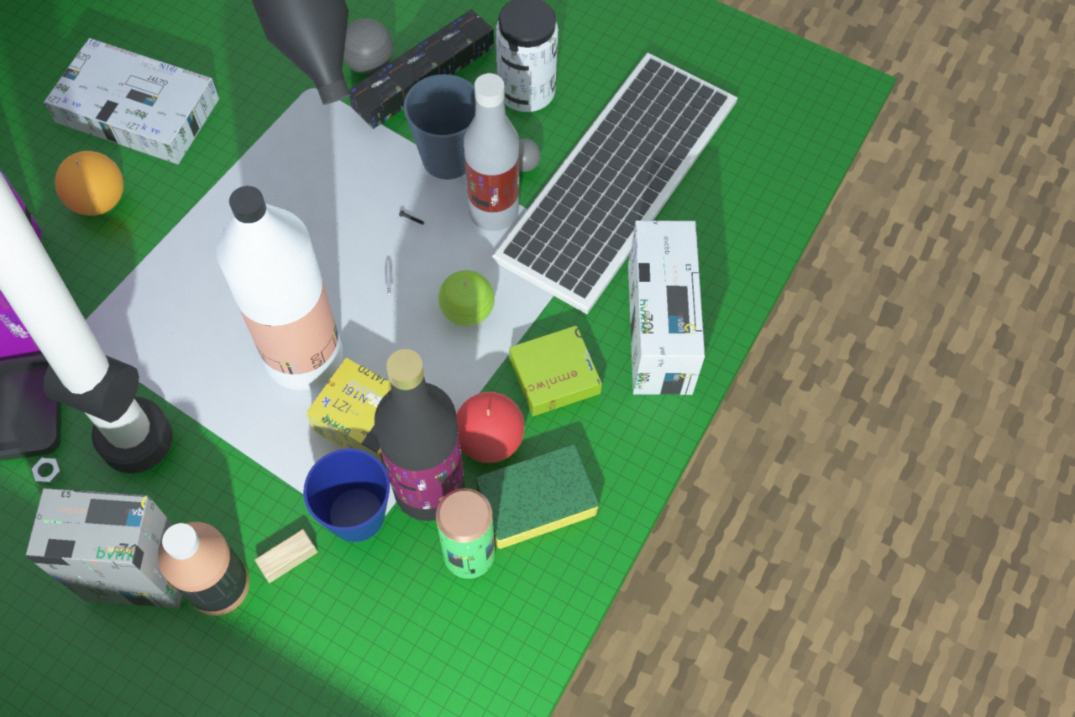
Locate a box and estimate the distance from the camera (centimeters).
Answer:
(102, 546), 106.0 centimeters

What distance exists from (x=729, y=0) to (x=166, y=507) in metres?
1.819

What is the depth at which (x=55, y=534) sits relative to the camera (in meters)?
1.065

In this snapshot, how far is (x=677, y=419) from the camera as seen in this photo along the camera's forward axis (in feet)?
4.262

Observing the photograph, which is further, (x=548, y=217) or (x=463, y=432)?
(x=548, y=217)

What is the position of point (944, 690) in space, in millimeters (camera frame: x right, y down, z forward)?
(668, 545, 1943)

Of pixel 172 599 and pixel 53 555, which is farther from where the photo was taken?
pixel 172 599

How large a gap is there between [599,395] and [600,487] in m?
0.108

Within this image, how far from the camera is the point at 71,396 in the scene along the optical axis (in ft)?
3.671

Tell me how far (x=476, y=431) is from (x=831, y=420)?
110.5 cm

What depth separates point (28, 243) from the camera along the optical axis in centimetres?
92.7

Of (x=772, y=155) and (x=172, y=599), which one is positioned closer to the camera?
(x=172, y=599)

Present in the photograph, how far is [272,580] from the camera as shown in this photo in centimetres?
121.2

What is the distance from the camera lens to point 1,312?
123.2 cm

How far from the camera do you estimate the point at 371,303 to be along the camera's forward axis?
1.356 metres

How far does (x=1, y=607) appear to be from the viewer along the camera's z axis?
119.8cm

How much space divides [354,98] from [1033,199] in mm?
1524

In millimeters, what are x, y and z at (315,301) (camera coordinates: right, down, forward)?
(-220, -56, 1176)
